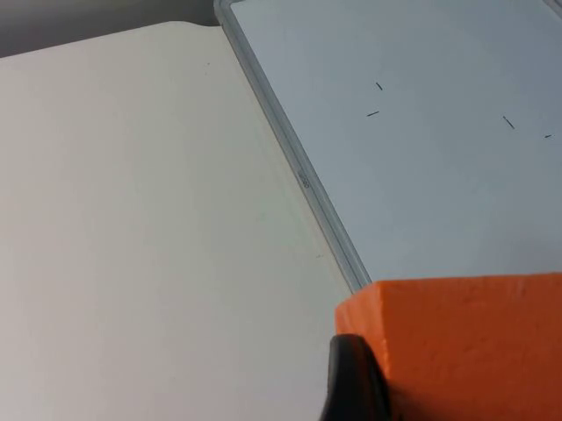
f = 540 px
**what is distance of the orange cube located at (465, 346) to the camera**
Approximately 0.109m

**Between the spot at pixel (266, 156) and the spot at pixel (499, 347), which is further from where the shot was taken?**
The spot at pixel (266, 156)

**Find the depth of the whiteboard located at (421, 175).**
Approximately 0.509m

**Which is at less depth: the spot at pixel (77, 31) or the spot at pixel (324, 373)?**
The spot at pixel (324, 373)

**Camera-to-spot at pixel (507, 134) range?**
Approximately 0.539m

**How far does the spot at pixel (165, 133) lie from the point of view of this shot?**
Approximately 0.547m

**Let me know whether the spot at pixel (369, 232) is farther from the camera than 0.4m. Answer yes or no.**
Yes

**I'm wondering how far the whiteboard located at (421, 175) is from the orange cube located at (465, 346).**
Approximately 0.416m

